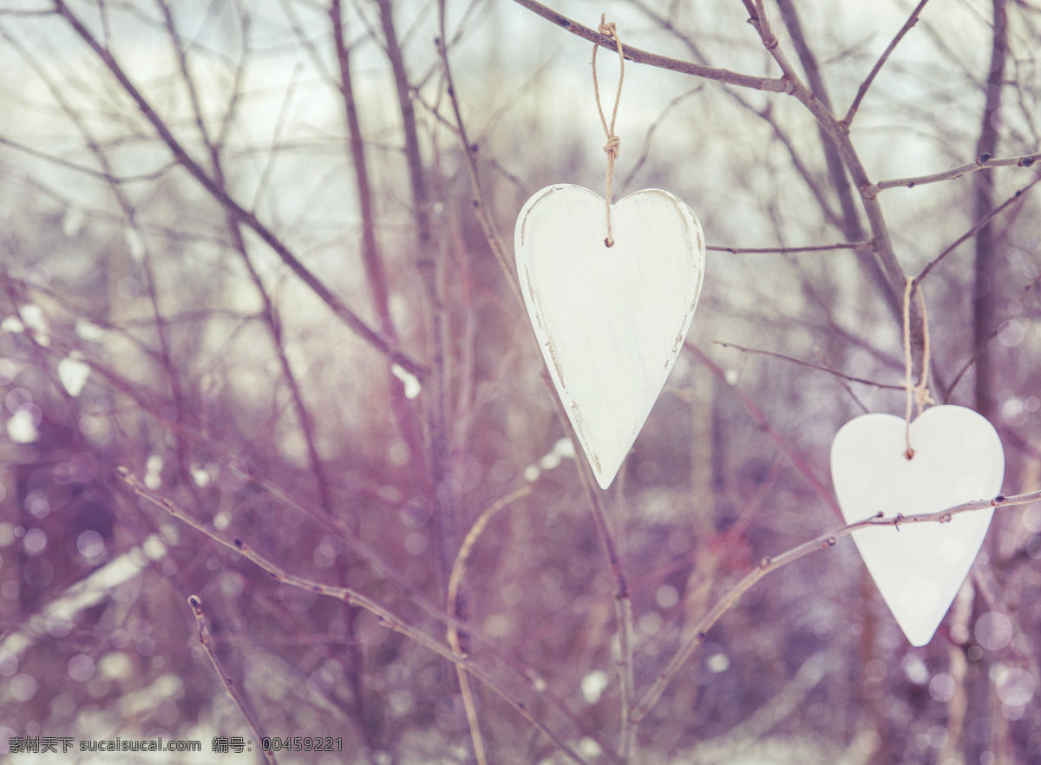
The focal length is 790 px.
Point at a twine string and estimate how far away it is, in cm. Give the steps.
Position in the image: (603, 120)
Edge pixels: (603, 14), (611, 245)
Size in the image = √((611 - 603)² + (245 - 14)²) = 231 px
Physical size ≈ 7.6 cm
Depth = focal length · physical size / size in the image = 790 · 7.6 / 231 = 26.0 cm
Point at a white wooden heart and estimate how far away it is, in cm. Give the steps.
Position in the image: (608, 305)
Edge pixels: (598, 194), (610, 482)
Size in the image = √((610 - 598)² + (482 - 194)²) = 288 px
Physical size ≈ 10.0 cm
Depth = focal length · physical size / size in the image = 790 · 10.0 / 288 = 27.4 cm
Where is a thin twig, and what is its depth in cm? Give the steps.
Position in the image: (806, 363)
Edge pixels: (714, 340), (901, 389)
Size in the image = √((901 - 714)² + (389 - 340)²) = 193 px
Physical size ≈ 6.9 cm
Depth = focal length · physical size / size in the image = 790 · 6.9 / 193 = 28.2 cm
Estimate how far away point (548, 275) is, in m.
0.28
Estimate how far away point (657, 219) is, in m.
0.28
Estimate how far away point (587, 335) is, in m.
0.28
